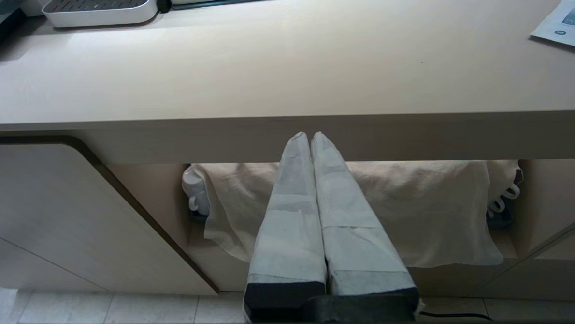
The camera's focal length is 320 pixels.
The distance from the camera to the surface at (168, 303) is 43.6 in.
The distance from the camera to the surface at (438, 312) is 40.8 in.
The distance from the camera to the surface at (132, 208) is 22.3 in.
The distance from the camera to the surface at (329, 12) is 19.7 in.
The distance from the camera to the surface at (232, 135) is 15.6 in.
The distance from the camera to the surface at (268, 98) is 15.3 in.
